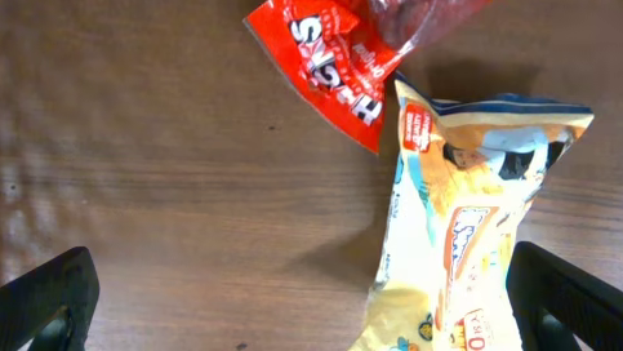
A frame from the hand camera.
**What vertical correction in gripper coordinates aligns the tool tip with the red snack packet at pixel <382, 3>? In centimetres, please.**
2.5 centimetres up

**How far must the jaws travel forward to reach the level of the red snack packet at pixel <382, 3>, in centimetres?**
18.5 centimetres

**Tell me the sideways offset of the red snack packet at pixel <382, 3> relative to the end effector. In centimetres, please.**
4.6 centimetres to the right

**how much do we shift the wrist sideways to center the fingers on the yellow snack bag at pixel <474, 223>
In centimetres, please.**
10.1 centimetres to the right

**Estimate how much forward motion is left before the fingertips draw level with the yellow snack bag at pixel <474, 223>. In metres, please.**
0.126 metres

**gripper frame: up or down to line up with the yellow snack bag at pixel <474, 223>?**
down

